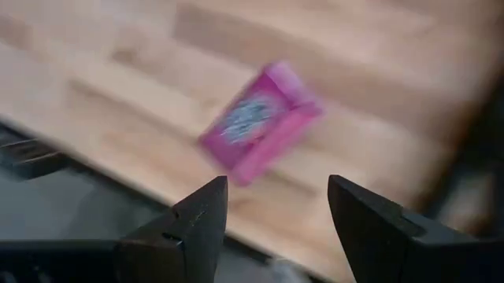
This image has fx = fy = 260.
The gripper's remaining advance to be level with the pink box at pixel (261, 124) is 2 inches.
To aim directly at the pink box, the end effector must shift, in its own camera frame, up.
